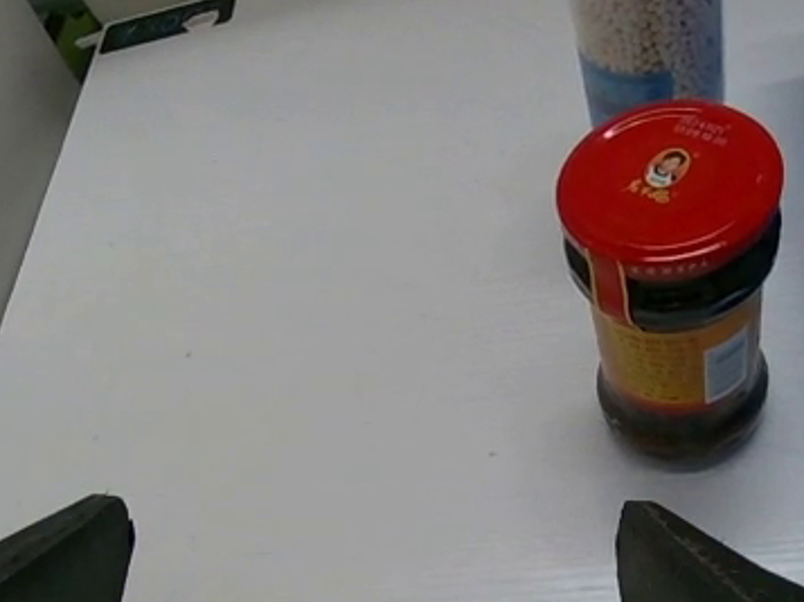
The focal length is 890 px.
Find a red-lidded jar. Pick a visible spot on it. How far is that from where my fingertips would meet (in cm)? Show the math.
Where the fingertips would meet: at (367, 518), depth ≈ 14.9 cm
Red-lidded jar: at (670, 197), depth ≈ 25.9 cm
Ahead = object depth - fingertip depth = 25.9 - 14.9 = 11.0 cm
Right of the fingertips ≈ 8.5 cm
Down from the fingertips ≈ -8.2 cm
Total distance = √(ahead² + right² + down²) = √(11.0² + 8.5² + (-8.2)²) = 16.1 cm
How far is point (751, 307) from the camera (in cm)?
28.4
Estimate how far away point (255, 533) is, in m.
0.407
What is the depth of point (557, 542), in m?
0.360
